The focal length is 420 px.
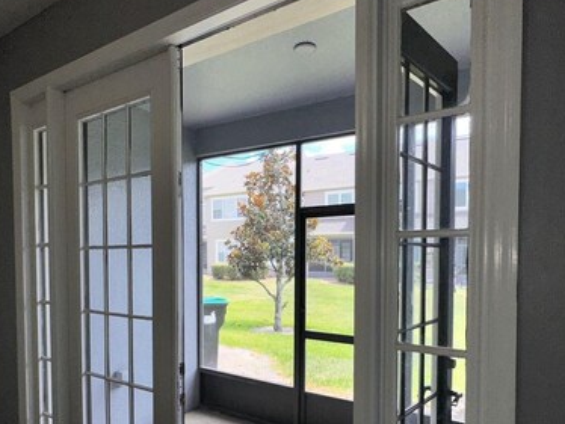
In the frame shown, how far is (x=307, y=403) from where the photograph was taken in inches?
134

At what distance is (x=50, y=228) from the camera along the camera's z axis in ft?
6.75

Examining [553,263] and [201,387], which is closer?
[553,263]

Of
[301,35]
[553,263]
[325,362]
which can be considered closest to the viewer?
[553,263]

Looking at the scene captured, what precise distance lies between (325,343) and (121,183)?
2222 mm

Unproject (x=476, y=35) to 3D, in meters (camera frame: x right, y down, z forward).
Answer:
(0.46, -0.42, 1.13)

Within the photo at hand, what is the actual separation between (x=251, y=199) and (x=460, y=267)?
320cm

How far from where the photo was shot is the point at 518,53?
3.43 ft

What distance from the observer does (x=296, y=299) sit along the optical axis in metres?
3.56

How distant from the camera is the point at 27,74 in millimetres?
2215

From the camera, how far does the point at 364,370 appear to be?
1.13 m

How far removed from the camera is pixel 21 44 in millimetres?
2263

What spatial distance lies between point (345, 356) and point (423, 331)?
7.45 feet

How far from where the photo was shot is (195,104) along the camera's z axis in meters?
3.63

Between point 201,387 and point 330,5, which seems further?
point 201,387

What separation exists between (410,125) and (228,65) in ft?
6.41

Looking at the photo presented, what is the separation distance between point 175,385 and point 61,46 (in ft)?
5.59

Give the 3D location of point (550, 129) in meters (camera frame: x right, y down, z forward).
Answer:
(0.58, -0.17, 1.01)

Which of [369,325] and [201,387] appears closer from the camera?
[369,325]

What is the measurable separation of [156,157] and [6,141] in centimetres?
119

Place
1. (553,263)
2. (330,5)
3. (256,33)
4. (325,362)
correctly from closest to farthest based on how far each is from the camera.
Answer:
(553,263) → (330,5) → (256,33) → (325,362)

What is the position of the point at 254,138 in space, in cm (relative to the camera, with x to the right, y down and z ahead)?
(-28, -65, 394)

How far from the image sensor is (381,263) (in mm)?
1160
